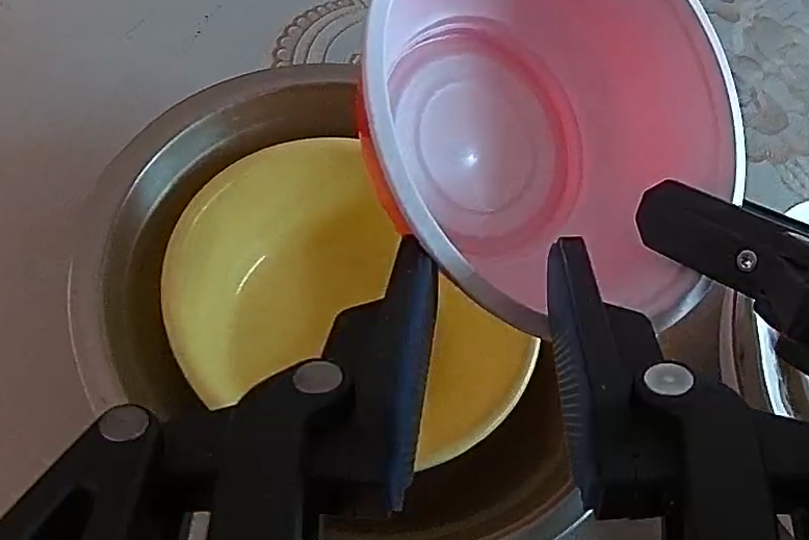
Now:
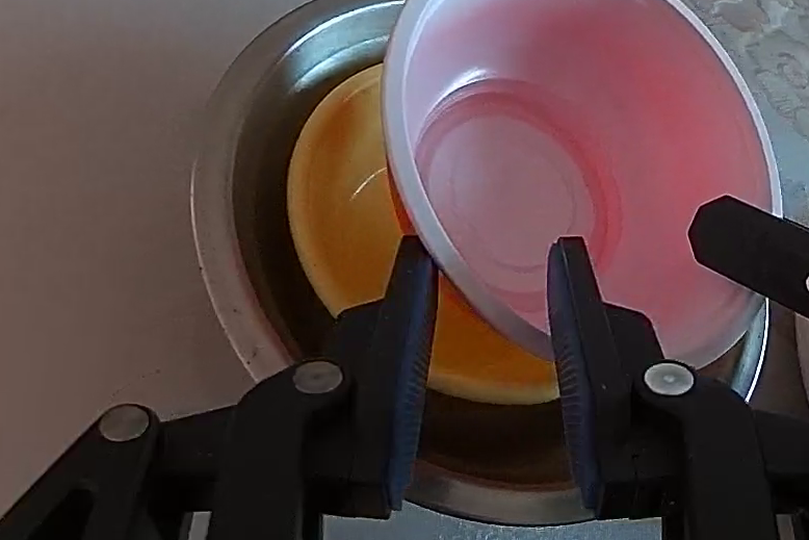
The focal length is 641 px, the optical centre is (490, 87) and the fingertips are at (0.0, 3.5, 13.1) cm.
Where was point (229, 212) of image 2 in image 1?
[100, 316]
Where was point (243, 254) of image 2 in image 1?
[115, 354]
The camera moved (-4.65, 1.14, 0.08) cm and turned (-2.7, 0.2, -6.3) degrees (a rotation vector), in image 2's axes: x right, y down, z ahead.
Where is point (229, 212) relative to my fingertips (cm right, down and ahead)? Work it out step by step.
Match in image 1: (100, 316)
Lens distortion: too large to triangulate
Depth by eye ≈ 13.9 cm
Right of the camera ≈ -6.1 cm
Down from the camera ≈ 2.9 cm
Offset = (right, down, depth) - fingertips = (-6.1, 2.9, 13.9) - (0.0, 3.5, 13.1) = (-6.1, -0.6, 0.8) cm
Between the fingers? no
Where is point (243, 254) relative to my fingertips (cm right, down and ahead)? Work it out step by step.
Match in image 1: (115, 354)
Lens distortion: too large to triangulate
Depth by eye ≈ 13.7 cm
Right of the camera ≈ -5.7 cm
Down from the camera ≈ 3.9 cm
Offset = (right, down, depth) - fingertips = (-5.7, 3.9, 13.7) - (0.0, 3.5, 13.1) = (-5.7, 0.4, 0.6) cm
Between the fingers? no
